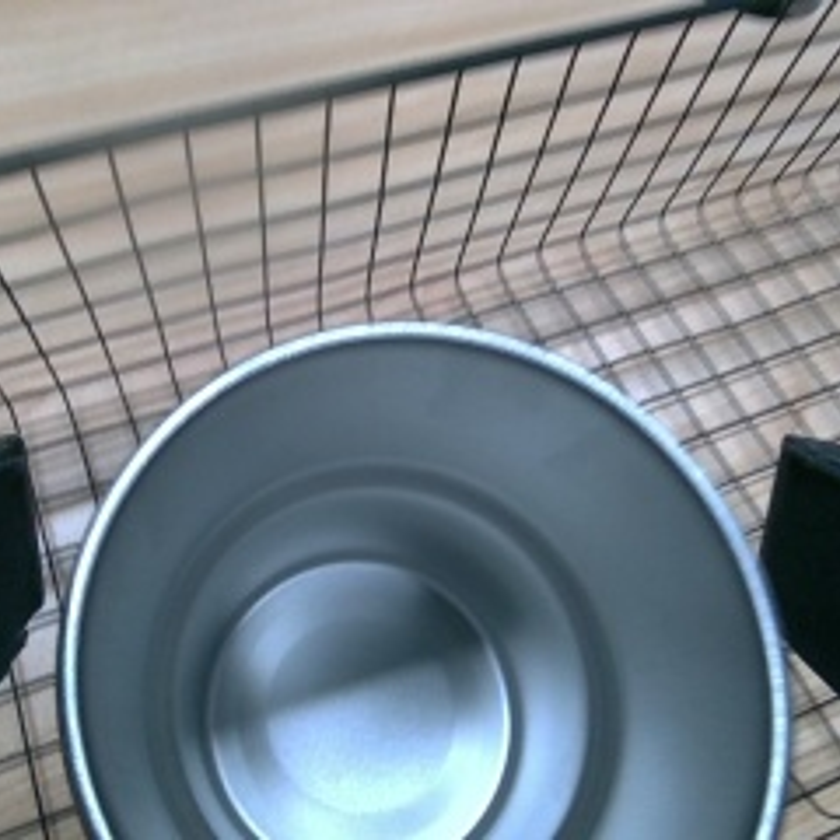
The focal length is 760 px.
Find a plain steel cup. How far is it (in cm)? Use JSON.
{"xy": [428, 687], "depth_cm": 14.8}
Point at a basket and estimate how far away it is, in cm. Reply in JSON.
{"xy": [722, 197], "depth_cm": 22.3}
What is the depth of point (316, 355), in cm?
9.8
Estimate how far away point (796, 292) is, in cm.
21.0
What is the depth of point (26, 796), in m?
0.147
